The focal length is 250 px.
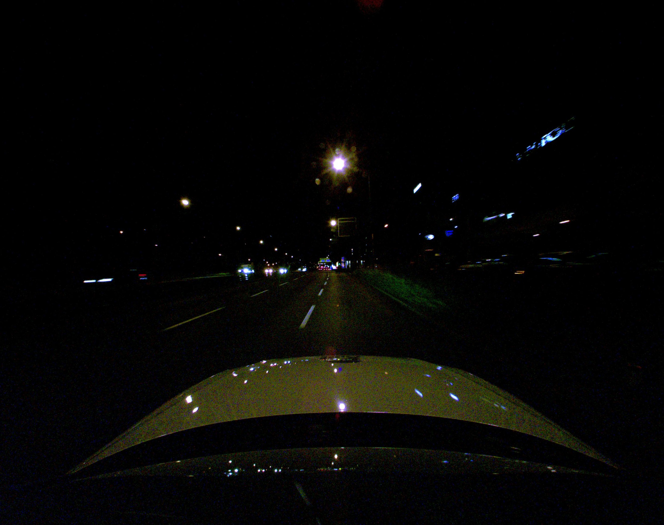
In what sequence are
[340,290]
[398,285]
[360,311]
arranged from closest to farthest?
[360,311], [398,285], [340,290]

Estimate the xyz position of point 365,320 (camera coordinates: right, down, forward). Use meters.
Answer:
(0.77, 1.56, 6.66)

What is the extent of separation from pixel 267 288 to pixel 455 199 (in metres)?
12.3

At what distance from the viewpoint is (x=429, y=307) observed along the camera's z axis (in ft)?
23.9

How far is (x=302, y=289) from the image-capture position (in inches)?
580

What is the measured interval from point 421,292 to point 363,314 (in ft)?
7.60

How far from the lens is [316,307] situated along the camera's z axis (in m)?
8.63

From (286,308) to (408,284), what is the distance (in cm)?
494

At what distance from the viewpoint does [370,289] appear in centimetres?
1465

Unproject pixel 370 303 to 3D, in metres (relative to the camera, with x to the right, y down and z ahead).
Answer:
(1.27, 1.56, 9.24)

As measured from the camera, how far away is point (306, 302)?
968cm

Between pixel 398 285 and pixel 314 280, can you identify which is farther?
pixel 314 280

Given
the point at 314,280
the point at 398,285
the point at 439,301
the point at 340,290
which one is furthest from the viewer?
the point at 314,280

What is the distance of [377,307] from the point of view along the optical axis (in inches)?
336

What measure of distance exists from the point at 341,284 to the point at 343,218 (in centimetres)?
1609

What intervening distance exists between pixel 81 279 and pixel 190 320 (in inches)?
1467

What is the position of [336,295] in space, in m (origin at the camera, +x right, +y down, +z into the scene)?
(0.00, 1.62, 11.86)

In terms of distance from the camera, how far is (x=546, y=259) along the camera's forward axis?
12.1m

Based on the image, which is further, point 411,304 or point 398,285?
point 398,285

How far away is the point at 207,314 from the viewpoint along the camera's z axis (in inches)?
296

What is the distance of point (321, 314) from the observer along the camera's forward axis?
295 inches

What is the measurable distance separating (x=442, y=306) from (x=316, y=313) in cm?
359
